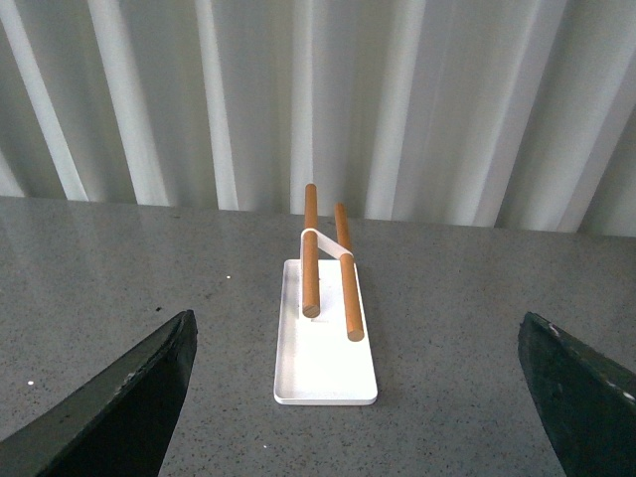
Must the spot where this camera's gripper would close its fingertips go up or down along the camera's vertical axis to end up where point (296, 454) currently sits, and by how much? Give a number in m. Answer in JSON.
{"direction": "down", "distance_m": 0.167}

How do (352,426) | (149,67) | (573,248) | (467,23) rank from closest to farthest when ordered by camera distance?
(352,426) → (467,23) → (149,67) → (573,248)

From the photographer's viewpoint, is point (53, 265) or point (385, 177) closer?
point (53, 265)

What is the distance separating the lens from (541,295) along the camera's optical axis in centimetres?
57.1

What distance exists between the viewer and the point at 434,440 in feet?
1.214

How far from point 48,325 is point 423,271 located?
0.510 meters

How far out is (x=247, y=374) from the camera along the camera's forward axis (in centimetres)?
42.6

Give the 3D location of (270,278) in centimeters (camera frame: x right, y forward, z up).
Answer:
(-6.8, 57.3, -4.9)

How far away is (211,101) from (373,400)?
50.5cm

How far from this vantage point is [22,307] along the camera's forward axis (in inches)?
19.74

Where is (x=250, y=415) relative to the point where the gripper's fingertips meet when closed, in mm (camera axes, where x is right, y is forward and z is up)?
(-74, 282, -145)

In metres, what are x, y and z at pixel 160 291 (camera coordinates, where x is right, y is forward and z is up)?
(-0.214, 0.538, -0.064)

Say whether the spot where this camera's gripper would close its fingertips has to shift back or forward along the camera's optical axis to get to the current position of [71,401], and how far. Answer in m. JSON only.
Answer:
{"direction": "back", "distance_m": 0.035}

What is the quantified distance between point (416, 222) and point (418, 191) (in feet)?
0.218

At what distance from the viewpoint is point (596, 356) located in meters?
0.081

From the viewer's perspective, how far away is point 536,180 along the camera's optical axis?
0.711 m

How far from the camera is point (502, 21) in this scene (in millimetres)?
563

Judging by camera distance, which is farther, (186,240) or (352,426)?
(186,240)

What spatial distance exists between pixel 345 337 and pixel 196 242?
30.9 centimetres

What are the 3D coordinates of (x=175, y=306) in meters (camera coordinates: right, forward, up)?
(-0.185, 0.513, -0.081)

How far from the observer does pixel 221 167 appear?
0.699 meters

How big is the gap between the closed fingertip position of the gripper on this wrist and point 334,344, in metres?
0.377

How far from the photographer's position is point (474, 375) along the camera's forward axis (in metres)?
0.439

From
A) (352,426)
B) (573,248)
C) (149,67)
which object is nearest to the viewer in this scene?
(352,426)

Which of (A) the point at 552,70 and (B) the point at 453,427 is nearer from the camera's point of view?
(B) the point at 453,427

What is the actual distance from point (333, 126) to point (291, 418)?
0.450 meters

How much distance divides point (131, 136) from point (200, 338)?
1.327ft
